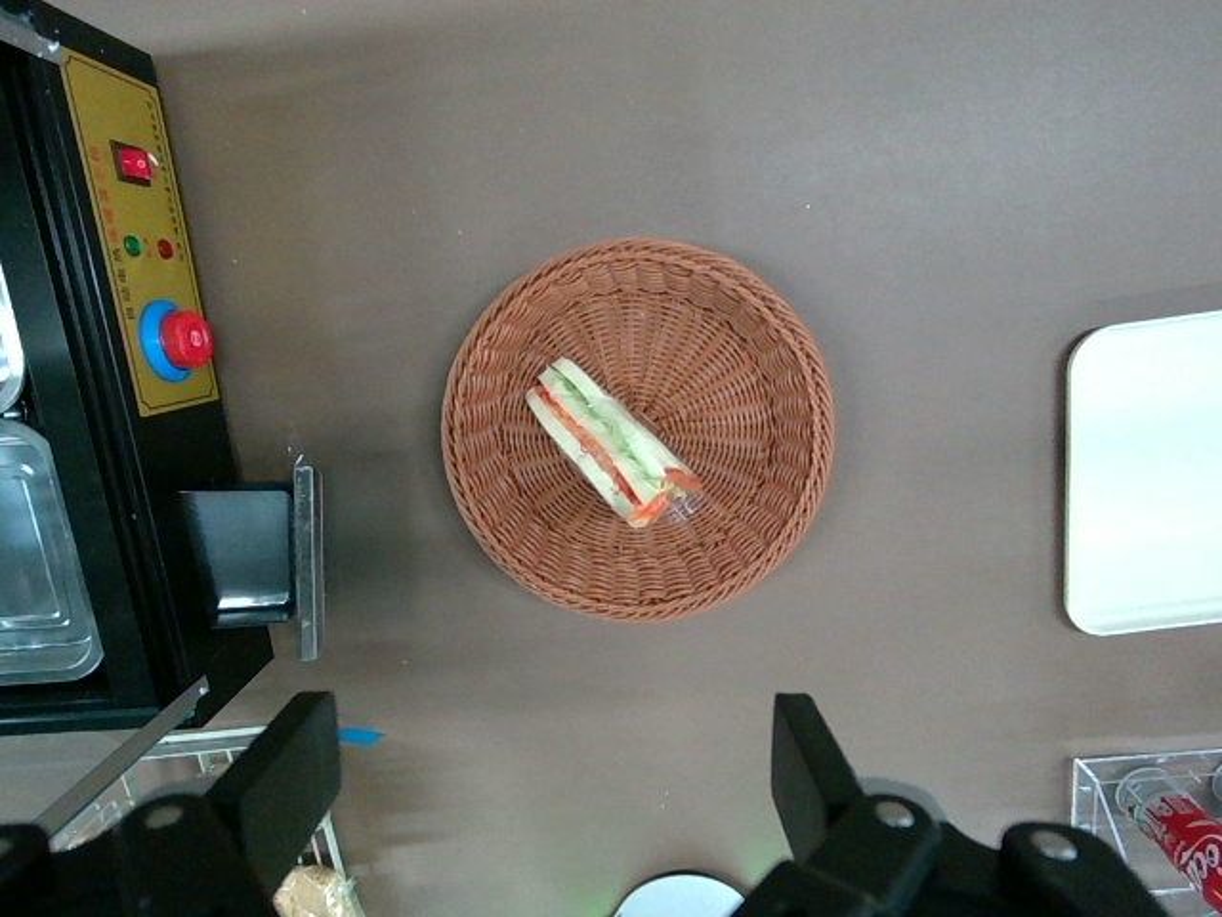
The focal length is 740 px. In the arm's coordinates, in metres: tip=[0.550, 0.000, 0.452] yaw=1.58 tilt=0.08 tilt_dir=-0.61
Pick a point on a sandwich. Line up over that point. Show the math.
Sandwich: at (611, 446)
Spot straight below the gripper: (621, 420)
Error right in the image ≈ -0.006 m
Error up in the image ≈ -0.015 m
Image right, in the arm's axes = (cos(yaw), sin(yaw)) = (cos(1.58), sin(1.58)) = (-0.009, 1.000)
Image up, in the arm's axes = (-sin(yaw), cos(yaw)) = (-1.000, -0.009)
Move = error right × image right + error up × image up = -0.006 × (-0.009, 1.000) + (-0.015) × (-1.000, -0.009) = (0.015, -0.006) m
Target = tip + move = (0.550, 0.000) + (0.015, -0.006) = (0.565, -0.006) m
Length of the move = √(0.015² + (-0.006)²) = 0.016 m
Lined up to begin with (within 0.02 m)? 0.016 < 0.02, so yes
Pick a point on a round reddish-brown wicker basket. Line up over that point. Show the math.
Round reddish-brown wicker basket: at (745, 383)
Spot straight below the gripper: (621, 420)
Error right in the image ≈ 0.095 m
Error up in the image ≈ 0.018 m
Image right, in the arm's axes = (cos(yaw), sin(yaw)) = (cos(1.58), sin(1.58)) = (-0.009, 1.000)
Image up, in the arm's axes = (-sin(yaw), cos(yaw)) = (-1.000, -0.009)
Move = error right × image right + error up × image up = 0.095 × (-0.009, 1.000) + 0.018 × (-1.000, -0.009) = (-0.019, 0.095) m
Target = tip + move = (0.550, 0.000) + (-0.019, 0.095) = (0.531, 0.095) m
Length of the move = √((-0.019)² + 0.095²) = 0.097 m
Lined up to begin with (within 0.02 m)? 0.097 ≥ 0.02, so no
